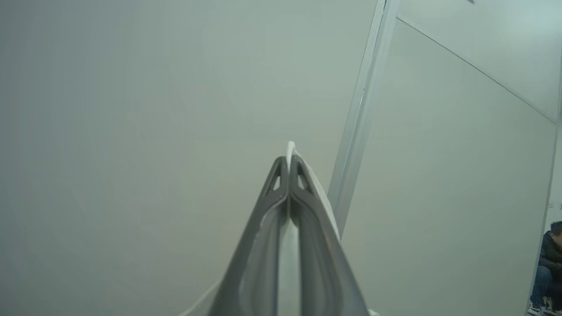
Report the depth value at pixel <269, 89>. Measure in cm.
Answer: approximately 46.4 cm
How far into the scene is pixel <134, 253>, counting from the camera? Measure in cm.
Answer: approximately 38.2 cm
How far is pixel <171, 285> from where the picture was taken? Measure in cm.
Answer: approximately 40.1 cm
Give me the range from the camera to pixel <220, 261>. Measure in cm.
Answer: approximately 43.4 cm
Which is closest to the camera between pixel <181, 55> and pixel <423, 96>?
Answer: pixel <181, 55>
